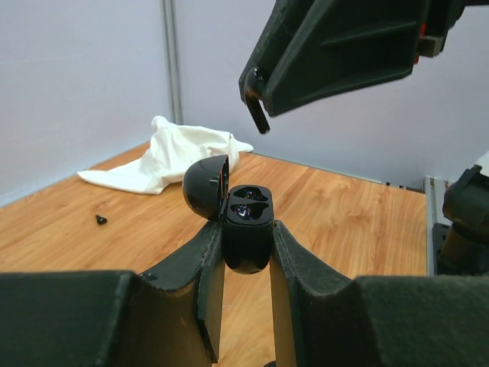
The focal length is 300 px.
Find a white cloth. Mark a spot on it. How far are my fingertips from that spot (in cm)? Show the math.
Where the fingertips would meet: at (247, 223), depth ≈ 14.9 cm
White cloth: at (177, 145), depth ≈ 61.9 cm
Ahead = object depth - fingertip depth = 61.9 - 14.9 = 47.0 cm
Right of the fingertips ≈ -14.8 cm
Down from the fingertips ≈ -10.3 cm
Total distance = sqrt(ahead^2 + right^2 + down^2) = sqrt(47.0^2 + (-14.8)^2 + (-10.3)^2) = 50.3 cm
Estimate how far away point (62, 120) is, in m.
0.637
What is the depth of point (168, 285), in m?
0.065
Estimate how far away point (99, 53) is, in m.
0.673
